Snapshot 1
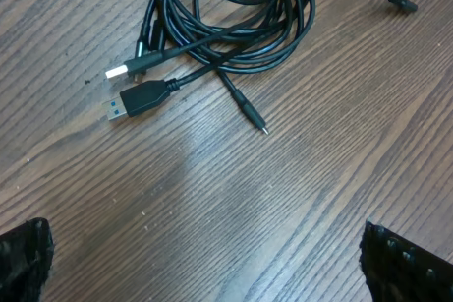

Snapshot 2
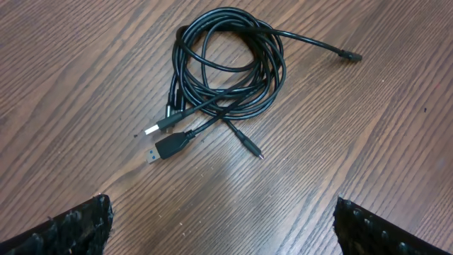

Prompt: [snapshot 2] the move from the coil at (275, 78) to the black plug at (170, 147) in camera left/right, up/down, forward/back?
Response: 0.101 metres left, 0.069 metres down, 0.035 metres back

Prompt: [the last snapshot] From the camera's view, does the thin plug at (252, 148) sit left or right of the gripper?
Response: right

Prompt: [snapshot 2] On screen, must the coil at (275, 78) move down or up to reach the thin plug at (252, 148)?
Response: down

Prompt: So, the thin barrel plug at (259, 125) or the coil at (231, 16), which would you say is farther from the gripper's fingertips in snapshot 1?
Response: the coil

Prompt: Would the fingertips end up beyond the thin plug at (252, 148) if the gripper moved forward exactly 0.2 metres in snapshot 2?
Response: yep

